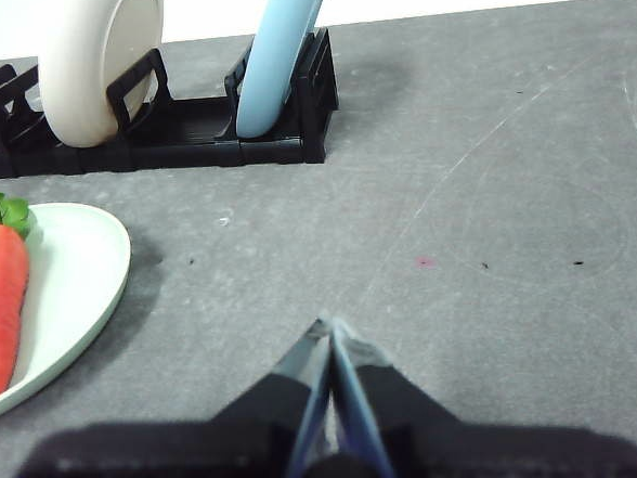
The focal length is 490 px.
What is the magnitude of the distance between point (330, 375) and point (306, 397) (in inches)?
1.19

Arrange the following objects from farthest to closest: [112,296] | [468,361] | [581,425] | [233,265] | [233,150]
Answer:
[233,150]
[233,265]
[112,296]
[468,361]
[581,425]

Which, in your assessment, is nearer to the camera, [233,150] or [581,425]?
[581,425]

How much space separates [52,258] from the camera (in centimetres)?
36.1

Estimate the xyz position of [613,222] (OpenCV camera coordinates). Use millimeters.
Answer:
(183, -10, 300)

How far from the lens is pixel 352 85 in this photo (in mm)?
535

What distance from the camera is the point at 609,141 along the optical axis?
1.214ft

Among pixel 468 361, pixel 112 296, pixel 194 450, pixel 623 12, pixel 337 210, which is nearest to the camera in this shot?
pixel 194 450

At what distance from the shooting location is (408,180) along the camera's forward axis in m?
0.374

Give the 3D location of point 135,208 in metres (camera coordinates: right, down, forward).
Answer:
(-0.147, -0.025, 0.399)

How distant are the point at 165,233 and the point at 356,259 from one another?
149 mm

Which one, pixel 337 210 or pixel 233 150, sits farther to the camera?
pixel 233 150

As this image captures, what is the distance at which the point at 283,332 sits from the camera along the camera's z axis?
0.274 m

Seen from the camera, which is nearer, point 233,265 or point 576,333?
point 576,333

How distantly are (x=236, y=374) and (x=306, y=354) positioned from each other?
16.4cm

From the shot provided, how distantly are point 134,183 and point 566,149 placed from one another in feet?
1.167

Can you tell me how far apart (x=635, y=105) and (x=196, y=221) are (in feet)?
1.227

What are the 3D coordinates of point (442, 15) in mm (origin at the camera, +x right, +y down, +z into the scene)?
(173, -311, 676)

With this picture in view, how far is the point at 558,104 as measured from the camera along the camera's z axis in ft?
1.403

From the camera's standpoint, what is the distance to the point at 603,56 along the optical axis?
491 millimetres

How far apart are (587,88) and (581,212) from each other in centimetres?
19.5

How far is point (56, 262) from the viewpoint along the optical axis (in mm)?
355

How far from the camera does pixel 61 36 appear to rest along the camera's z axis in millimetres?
347
